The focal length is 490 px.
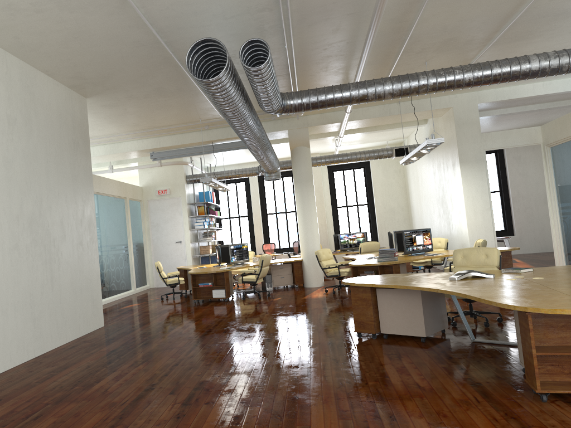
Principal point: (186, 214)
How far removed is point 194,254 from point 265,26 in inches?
429

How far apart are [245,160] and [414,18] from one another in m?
12.1

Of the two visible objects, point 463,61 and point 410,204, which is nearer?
point 463,61

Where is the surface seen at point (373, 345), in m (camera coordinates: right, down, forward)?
(2.27, 1.61, 6.02)

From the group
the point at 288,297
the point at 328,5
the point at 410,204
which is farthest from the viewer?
the point at 410,204

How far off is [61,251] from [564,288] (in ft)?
21.6

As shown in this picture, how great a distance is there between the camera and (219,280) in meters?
11.8

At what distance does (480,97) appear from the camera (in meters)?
11.8

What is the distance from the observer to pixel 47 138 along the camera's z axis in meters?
8.07

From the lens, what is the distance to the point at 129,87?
926 cm

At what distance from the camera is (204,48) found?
20.1ft

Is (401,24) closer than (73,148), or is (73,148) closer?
(401,24)

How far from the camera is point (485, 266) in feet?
22.5

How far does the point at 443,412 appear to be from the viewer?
375 cm

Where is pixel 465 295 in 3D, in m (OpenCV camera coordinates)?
(2.61, 0.76, 4.63)

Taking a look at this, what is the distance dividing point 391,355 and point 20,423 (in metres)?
3.91

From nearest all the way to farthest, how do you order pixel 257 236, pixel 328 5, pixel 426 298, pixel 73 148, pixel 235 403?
pixel 235 403, pixel 426 298, pixel 328 5, pixel 73 148, pixel 257 236

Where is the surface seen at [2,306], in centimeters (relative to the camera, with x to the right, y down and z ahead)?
(-242, 121, 649)

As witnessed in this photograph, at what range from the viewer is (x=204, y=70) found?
6692mm

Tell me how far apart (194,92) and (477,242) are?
613 cm

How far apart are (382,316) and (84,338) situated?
4.71 meters

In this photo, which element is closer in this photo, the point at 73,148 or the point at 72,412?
the point at 72,412

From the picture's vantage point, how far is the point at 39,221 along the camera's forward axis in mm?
7590
